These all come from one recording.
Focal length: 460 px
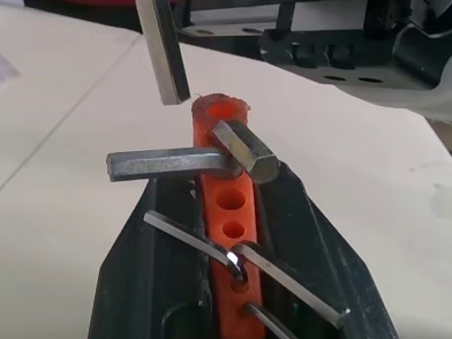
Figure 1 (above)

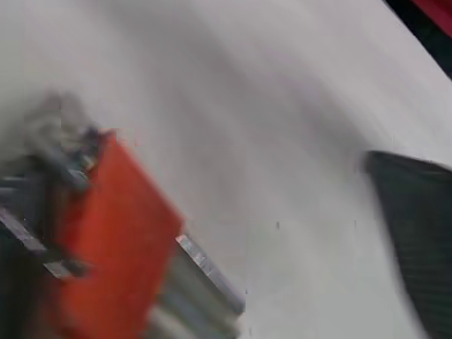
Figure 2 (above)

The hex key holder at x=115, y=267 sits 3.4 inches from the camera.
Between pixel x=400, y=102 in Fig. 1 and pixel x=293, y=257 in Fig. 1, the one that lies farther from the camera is pixel x=400, y=102 in Fig. 1.
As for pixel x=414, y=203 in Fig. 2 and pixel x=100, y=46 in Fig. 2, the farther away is pixel x=100, y=46 in Fig. 2.
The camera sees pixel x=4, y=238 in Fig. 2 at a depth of 2.7 inches.
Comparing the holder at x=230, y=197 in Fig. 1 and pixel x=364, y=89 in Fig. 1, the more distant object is pixel x=364, y=89 in Fig. 1.
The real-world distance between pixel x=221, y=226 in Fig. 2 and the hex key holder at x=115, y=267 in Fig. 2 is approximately 2.0 inches.
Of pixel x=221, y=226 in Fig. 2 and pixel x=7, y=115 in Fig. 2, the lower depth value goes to pixel x=7, y=115 in Fig. 2.
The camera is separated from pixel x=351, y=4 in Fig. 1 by 3.8 inches.
